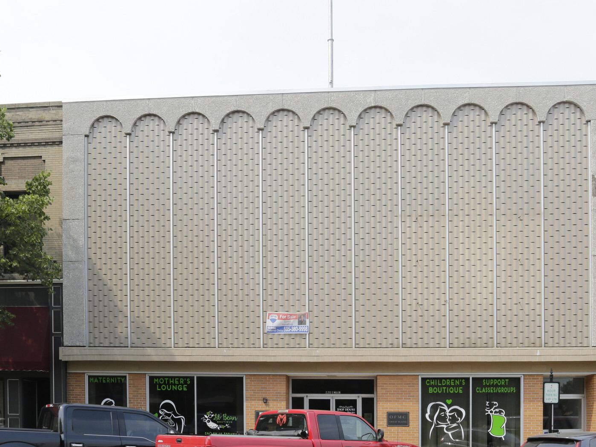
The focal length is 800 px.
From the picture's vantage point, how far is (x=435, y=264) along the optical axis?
826 inches

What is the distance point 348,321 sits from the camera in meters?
21.1

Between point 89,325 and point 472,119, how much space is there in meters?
11.9

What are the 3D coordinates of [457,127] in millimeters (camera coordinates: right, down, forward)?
(4307, -2598, 21486)

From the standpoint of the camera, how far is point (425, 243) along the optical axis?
21.1 m

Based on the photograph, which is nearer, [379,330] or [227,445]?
[227,445]

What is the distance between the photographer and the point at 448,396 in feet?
68.3

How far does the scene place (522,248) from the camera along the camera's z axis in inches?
818

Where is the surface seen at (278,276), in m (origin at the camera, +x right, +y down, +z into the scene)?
(-0.52, 1.42, 21.52)

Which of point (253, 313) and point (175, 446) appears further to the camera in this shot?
point (253, 313)

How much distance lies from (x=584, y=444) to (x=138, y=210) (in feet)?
44.9

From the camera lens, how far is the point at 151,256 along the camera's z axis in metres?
22.2

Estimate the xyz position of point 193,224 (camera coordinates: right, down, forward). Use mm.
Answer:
(-2873, 35, 22094)

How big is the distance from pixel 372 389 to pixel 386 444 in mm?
7049

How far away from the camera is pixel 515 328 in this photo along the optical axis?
67.4ft

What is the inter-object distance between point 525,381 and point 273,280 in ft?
23.8

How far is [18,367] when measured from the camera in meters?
21.5

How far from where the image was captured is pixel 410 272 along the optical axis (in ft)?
69.1

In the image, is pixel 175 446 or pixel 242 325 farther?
pixel 242 325

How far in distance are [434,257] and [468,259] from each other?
880mm

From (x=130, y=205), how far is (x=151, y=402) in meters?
5.49
